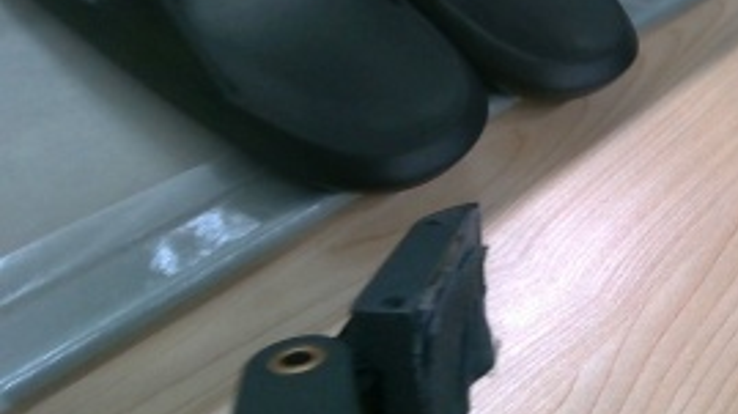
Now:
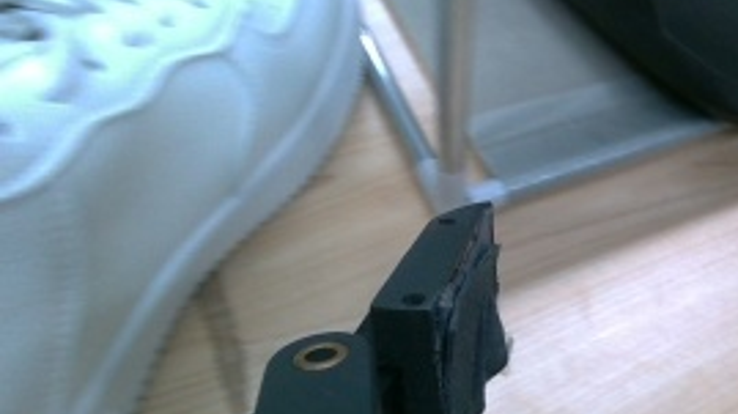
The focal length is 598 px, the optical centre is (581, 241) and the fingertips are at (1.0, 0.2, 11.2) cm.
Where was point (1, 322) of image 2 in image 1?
out of view
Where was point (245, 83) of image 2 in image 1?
out of view
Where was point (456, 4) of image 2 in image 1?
out of view
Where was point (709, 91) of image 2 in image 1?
[315, 164]
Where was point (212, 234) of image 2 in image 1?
out of view
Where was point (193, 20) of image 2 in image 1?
out of view
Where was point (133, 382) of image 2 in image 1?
out of view
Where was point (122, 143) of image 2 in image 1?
out of view
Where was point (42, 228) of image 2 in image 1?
out of view
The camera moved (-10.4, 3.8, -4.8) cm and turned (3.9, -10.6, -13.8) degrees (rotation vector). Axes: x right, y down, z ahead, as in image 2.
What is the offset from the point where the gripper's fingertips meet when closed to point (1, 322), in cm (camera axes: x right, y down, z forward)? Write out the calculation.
Same point in image 1: out of view, so can't triangulate
Estimated depth ≈ 12.0 cm
Right of the camera ≈ -11.8 cm
Down from the camera ≈ 1.6 cm
Offset = (right, down, depth) - fingertips = (-11.8, 1.6, 12.0) - (1.0, 0.2, 11.2) = (-12.8, 1.4, 0.8) cm
Between the fingers? no
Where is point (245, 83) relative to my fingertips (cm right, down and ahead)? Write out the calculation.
Same point in image 1: out of view, so can't triangulate
Estimated depth ≈ 18.0 cm
Right of the camera = (x - centre x) × depth / focal length = (245 - 581) × 18.0 / 598 = -10.1 cm
Down from the camera = (y - centre y) × depth / focal length = (83 - 241) × 18.0 / 598 = -4.8 cm
Offset = (right, down, depth) - fingertips = (-10.1, -4.8, 18.0) - (1.0, 0.2, 11.2) = (-11.1, -5.0, 6.8) cm
Between the fingers? no
